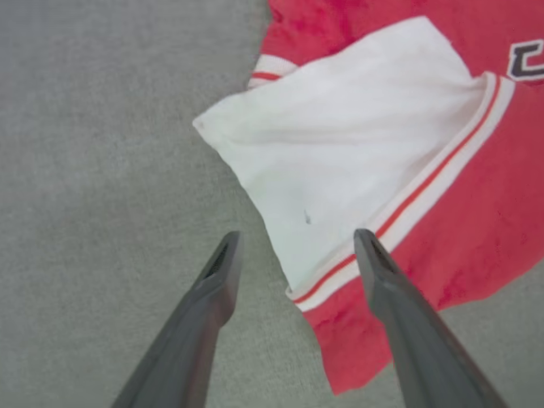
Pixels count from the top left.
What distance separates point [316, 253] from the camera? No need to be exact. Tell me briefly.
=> Approximately 155 mm.
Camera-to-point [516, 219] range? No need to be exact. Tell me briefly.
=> 144 mm or so.
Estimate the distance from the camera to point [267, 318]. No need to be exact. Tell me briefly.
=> Point [267, 318] sits about 163 mm away.
